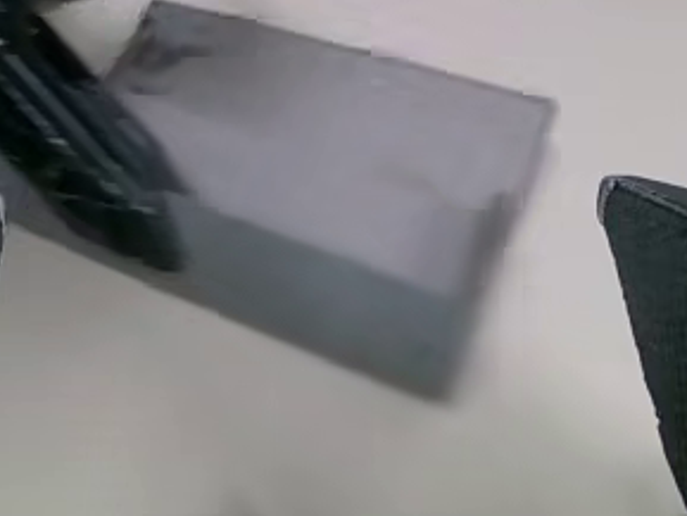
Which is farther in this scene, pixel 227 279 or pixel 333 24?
pixel 333 24

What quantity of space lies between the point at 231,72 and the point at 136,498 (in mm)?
162

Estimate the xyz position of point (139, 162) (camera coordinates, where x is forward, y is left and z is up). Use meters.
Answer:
(0.229, 0.050, 0.023)

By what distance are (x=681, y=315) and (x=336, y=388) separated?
0.17 m

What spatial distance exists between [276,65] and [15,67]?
14.0cm

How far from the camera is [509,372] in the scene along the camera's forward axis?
26.5cm

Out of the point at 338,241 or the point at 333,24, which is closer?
the point at 338,241

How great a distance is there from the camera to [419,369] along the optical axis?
257mm

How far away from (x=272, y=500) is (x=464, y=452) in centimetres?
5.1

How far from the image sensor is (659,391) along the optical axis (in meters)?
0.10

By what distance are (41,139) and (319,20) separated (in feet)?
0.61

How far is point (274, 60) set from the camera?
1.105 feet

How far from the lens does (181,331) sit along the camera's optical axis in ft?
0.83

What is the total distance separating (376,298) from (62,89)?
9.9 cm

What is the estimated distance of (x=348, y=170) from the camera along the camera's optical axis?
30.7 centimetres

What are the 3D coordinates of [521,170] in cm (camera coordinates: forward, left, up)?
(32.2, -5.8, 3.0)

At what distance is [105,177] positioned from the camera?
0.22 m

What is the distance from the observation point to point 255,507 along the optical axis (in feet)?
0.73

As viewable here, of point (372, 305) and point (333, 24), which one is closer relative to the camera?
point (372, 305)

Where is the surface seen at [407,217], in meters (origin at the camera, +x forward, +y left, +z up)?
(0.299, -0.019, 0.013)

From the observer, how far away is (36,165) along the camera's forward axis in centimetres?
21.4
